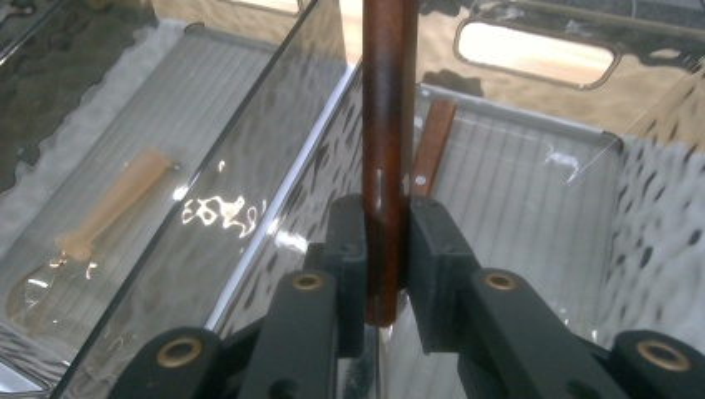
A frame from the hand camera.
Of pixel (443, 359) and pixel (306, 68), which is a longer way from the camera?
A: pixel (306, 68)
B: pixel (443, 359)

A: pixel (306, 68)

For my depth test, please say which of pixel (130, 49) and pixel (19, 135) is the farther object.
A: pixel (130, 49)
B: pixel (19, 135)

A: pixel (130, 49)

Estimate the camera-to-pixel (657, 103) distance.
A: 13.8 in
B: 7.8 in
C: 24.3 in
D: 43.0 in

B: 7.8 in

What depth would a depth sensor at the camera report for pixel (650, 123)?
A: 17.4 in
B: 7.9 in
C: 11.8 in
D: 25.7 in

B: 7.9 in

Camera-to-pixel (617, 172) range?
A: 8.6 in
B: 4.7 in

A: 8.6 in

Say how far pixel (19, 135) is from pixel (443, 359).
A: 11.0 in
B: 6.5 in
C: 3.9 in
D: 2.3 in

A: 11.0 in

